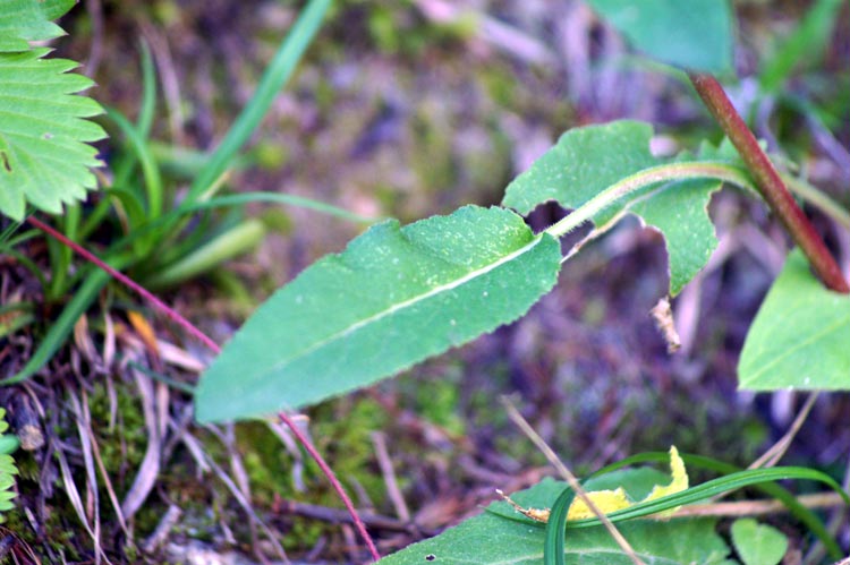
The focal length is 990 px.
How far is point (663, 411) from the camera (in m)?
0.28
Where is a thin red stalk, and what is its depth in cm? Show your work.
Pixel: (128, 284)
Edges: (31, 216), (219, 348)
Size in pixels = sqrt((219 - 31)**2 + (348 - 216)**2) = 230 px
Actual size ~ 4.8 cm
Distance from the camera = focal length * actual size / size in pixels = 990 * 4.8 / 230 = 20.7 cm
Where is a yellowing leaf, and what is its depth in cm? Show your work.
Pixel: (614, 497)
Edges: (517, 511), (687, 479)
Size in pixels = sqrt((687 - 517)**2 + (511 - 479)**2) = 173 px
Actual size ~ 3.4 cm
Distance from the camera = focal length * actual size / size in pixels = 990 * 3.4 / 173 = 19.5 cm
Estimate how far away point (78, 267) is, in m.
0.23
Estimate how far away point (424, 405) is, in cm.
26.7
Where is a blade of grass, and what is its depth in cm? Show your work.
Pixel: (241, 202)
Edges: (112, 245), (377, 217)
Size in pixels = sqrt((377 - 112)**2 + (245 - 217)**2) = 266 px
Actual size ~ 6.0 cm
Distance from the camera = focal length * actual size / size in pixels = 990 * 6.0 / 266 = 22.3 cm
